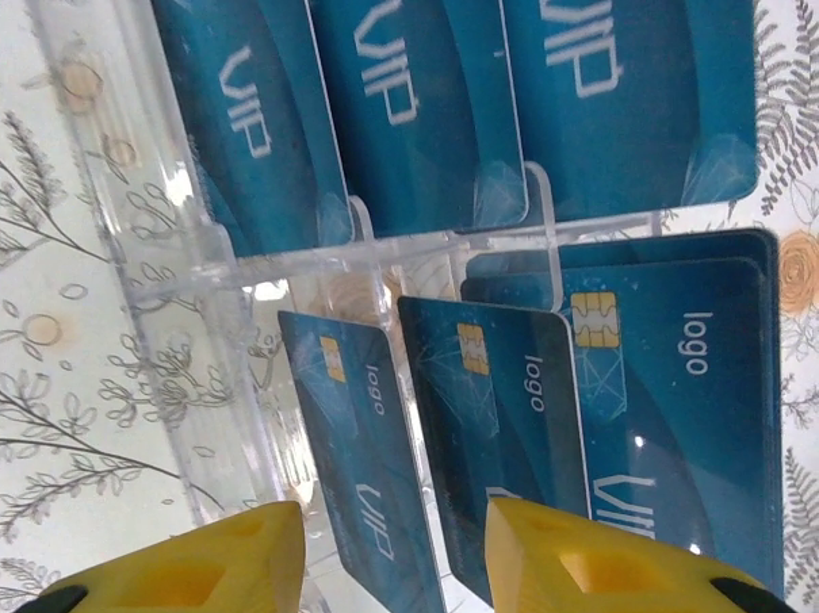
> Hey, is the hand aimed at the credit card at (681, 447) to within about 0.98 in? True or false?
False
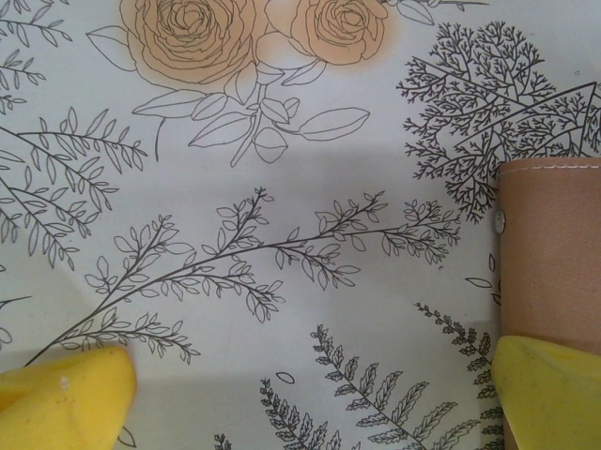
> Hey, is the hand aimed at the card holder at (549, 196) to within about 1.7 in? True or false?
False
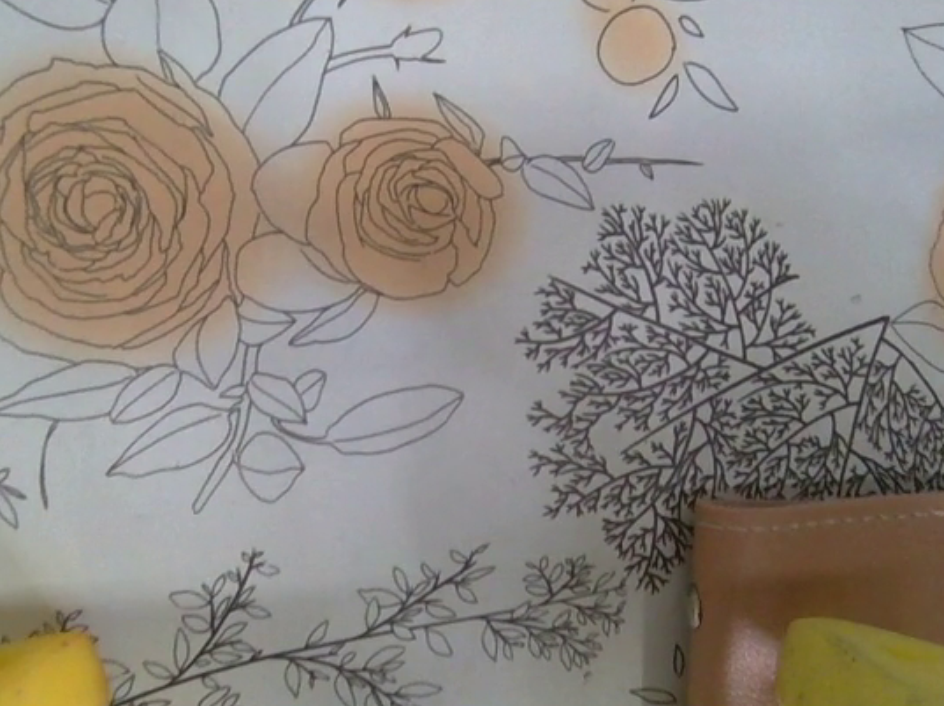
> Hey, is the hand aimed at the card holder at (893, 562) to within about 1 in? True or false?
False
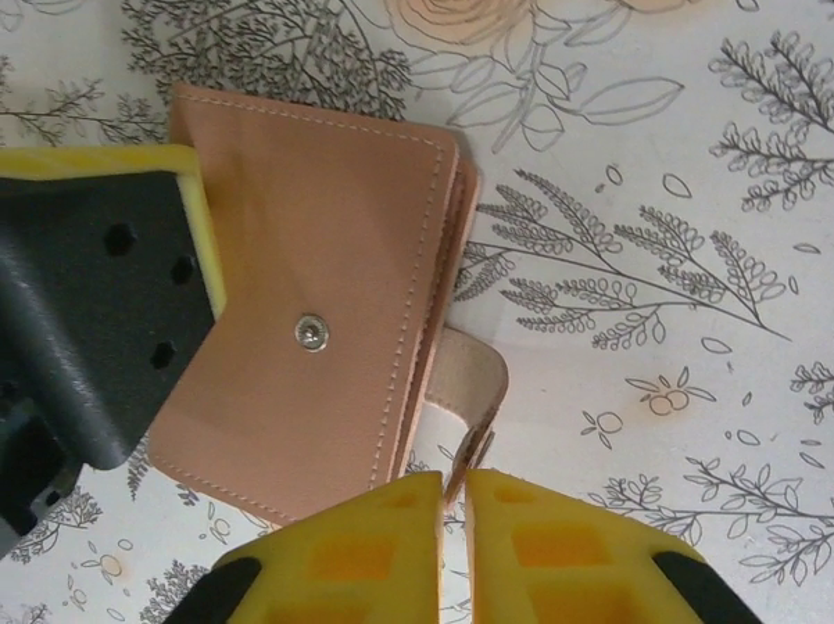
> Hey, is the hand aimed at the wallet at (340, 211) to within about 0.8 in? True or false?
False
